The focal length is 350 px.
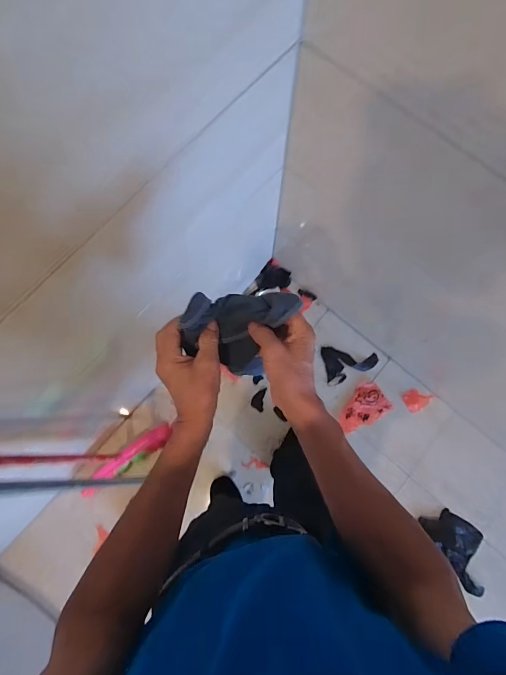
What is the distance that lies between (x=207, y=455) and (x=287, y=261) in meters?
0.783

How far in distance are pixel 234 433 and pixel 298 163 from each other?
919 mm

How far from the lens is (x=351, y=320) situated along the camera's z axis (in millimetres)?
1357

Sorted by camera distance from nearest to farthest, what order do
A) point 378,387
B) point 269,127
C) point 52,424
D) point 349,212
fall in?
point 269,127
point 52,424
point 349,212
point 378,387

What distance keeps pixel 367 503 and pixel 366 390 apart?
3.300ft

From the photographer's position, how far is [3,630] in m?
0.956

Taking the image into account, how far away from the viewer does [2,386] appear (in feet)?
2.264

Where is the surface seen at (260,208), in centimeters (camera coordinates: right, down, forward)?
(2.0, -35.0, 96.3)

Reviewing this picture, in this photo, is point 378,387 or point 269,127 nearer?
point 269,127

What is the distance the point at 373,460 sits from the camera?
48.94 inches

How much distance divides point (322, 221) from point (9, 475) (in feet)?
3.682

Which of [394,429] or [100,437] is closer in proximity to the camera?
[100,437]

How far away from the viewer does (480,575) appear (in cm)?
112.7

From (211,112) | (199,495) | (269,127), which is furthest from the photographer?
(199,495)

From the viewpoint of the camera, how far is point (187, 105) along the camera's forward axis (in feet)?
1.637

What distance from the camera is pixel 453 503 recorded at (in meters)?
1.216

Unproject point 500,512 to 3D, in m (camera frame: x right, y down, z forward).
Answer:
(0.838, 0.592, 1.198)

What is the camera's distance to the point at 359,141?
948mm

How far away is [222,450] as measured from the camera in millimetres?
1258

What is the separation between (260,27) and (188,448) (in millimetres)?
566

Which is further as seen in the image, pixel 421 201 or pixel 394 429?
pixel 394 429

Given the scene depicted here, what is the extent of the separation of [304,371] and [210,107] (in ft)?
1.392

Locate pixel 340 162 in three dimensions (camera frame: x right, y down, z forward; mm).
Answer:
(252, -502, 1015)
